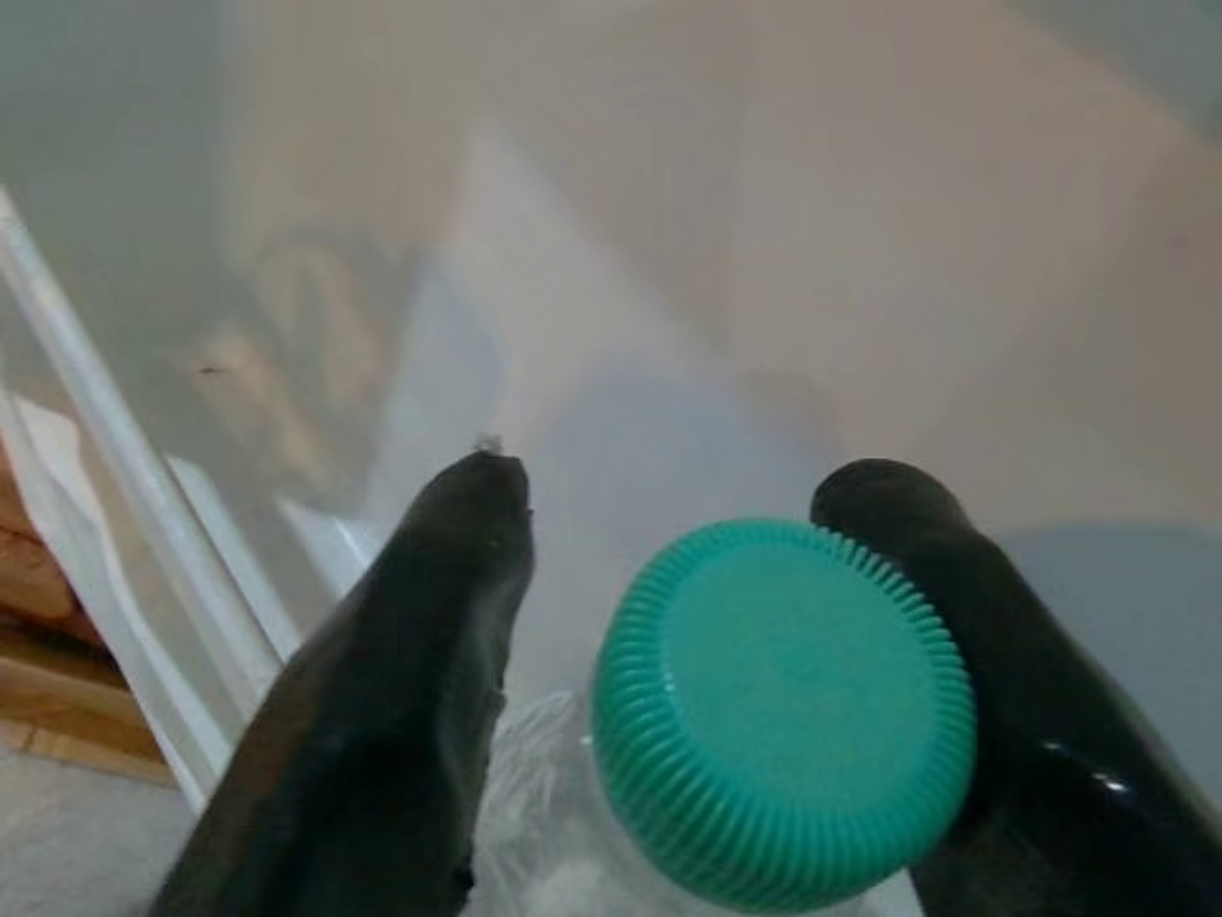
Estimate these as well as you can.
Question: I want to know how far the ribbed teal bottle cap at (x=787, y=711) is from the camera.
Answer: 6.4 cm

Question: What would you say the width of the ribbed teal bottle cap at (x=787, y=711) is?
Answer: 3.2 cm

